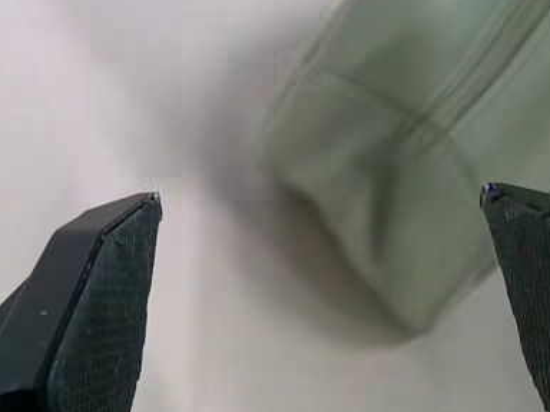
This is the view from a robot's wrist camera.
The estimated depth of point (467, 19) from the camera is 15.2cm.
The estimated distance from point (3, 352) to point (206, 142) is 17.4cm.
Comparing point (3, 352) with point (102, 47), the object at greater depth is point (102, 47).
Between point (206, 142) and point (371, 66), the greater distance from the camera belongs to point (206, 142).
